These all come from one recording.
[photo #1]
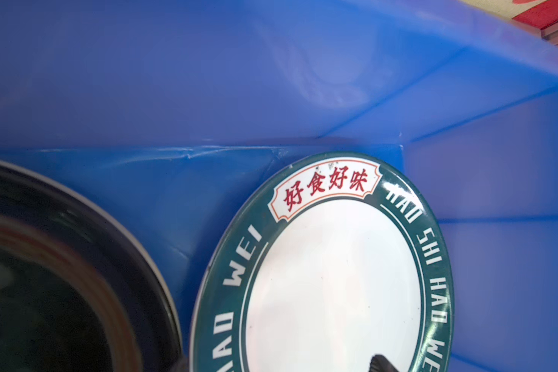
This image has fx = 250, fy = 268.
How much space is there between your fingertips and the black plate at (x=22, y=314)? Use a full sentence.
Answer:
Right now, the black plate at (x=22, y=314) is 9 centimeters from the gripper tips.
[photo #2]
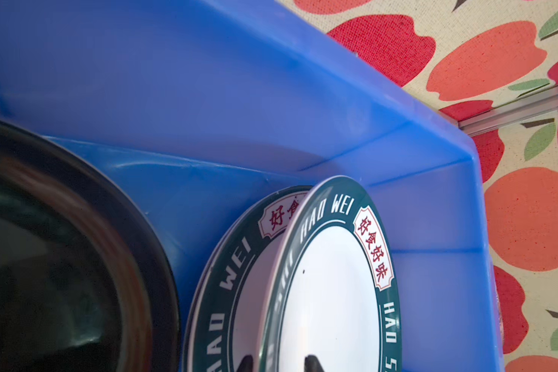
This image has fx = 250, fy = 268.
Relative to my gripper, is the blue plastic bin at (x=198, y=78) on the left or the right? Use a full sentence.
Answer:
With the gripper as reference, the blue plastic bin at (x=198, y=78) sits to the left.
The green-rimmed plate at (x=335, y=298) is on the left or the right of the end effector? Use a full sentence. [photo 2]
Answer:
The lateral correction needed for the green-rimmed plate at (x=335, y=298) is to the right.
